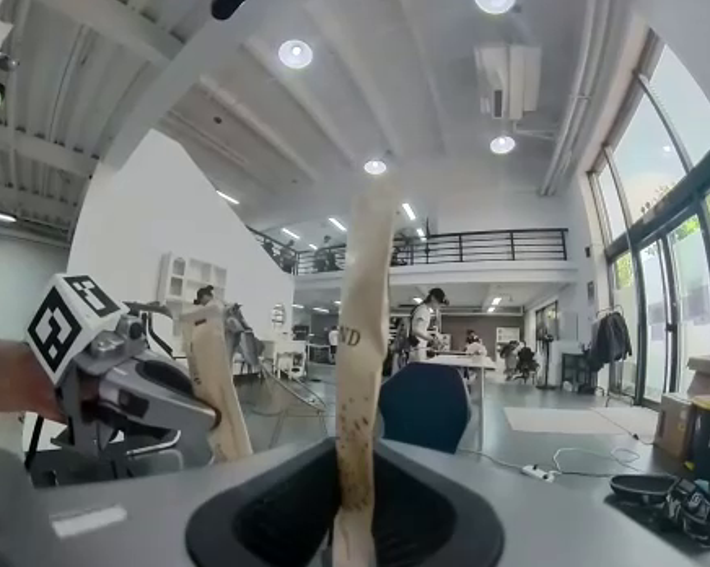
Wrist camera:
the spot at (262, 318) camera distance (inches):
183.5
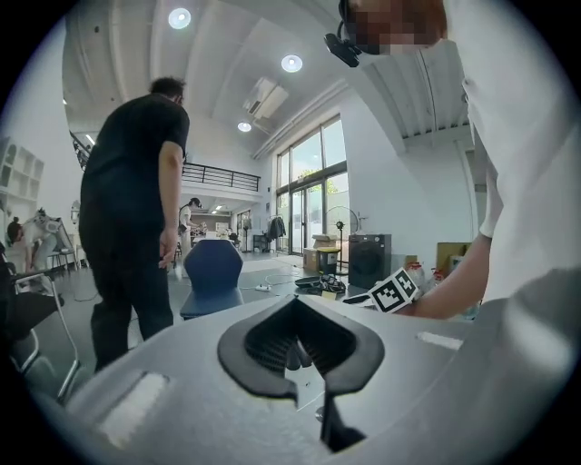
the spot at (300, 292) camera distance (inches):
75.5
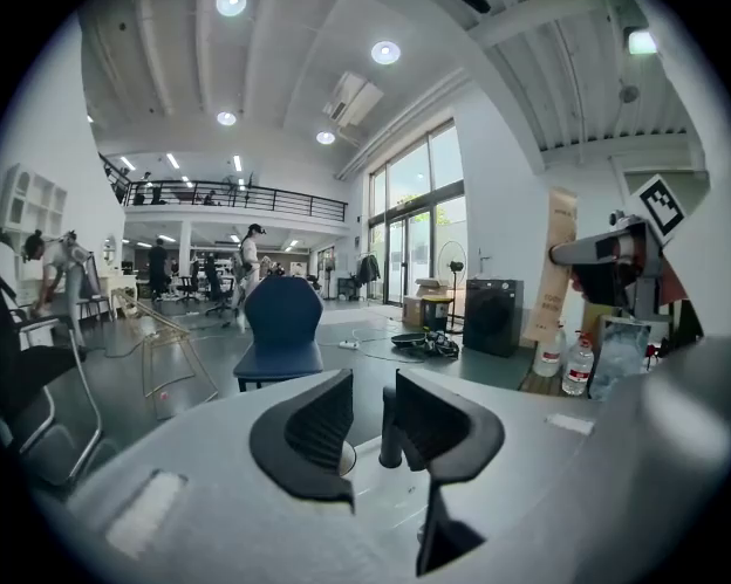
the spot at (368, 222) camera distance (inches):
221.7
